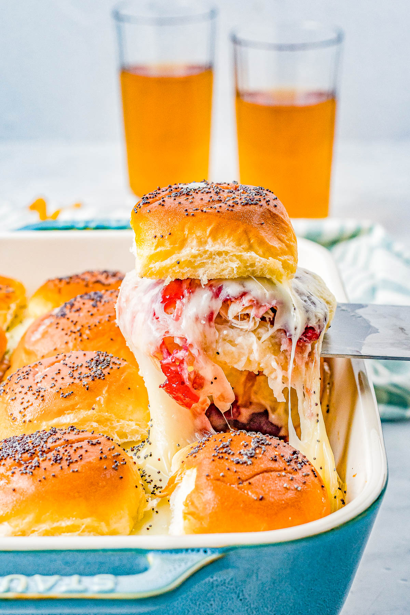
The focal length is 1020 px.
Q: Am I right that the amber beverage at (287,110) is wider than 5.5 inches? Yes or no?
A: No.
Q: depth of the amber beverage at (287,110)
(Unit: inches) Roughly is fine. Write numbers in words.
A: Twenty-five inches.
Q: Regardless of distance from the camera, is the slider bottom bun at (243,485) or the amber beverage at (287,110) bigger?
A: The amber beverage.
